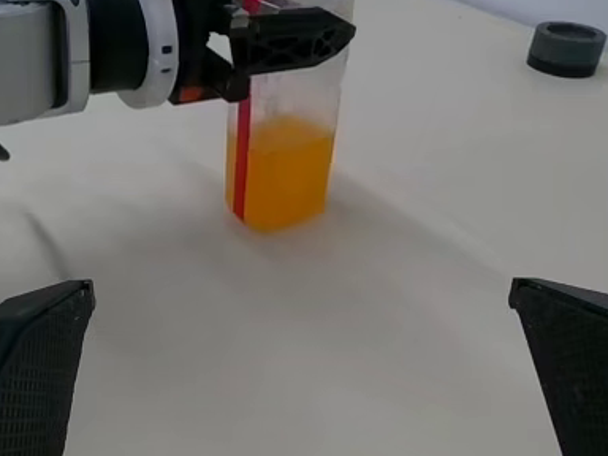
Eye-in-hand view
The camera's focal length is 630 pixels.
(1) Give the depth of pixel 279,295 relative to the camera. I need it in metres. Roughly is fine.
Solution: The camera is 0.32 metres from pixel 279,295.
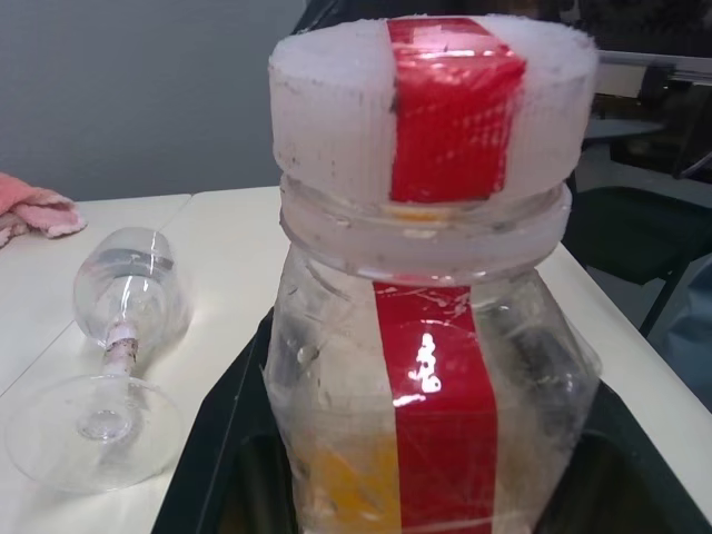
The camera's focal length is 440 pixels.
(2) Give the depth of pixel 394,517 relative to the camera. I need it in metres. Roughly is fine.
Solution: The camera is 0.06 metres from pixel 394,517.
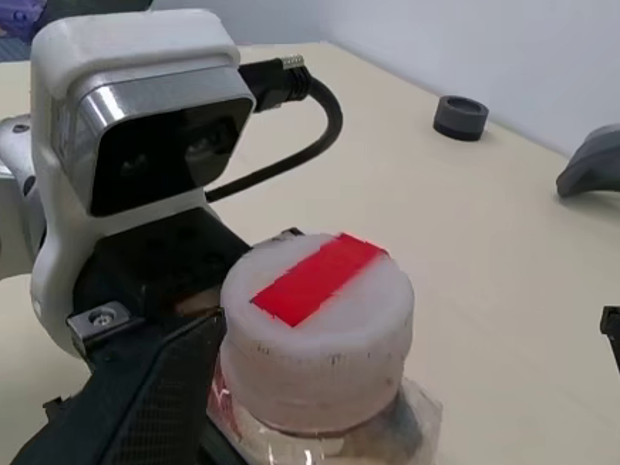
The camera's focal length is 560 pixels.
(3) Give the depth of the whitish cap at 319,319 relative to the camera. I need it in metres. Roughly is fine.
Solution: The camera is 0.11 metres from the whitish cap at 319,319.
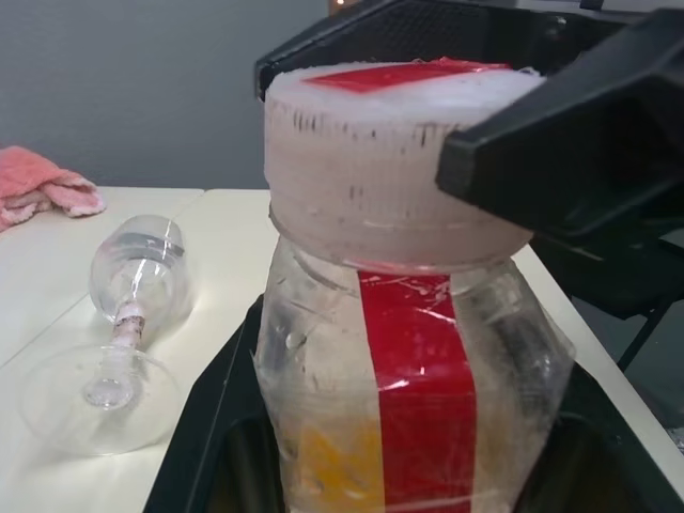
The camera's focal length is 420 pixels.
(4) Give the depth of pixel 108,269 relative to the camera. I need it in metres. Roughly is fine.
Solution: The camera is 0.29 metres from pixel 108,269.
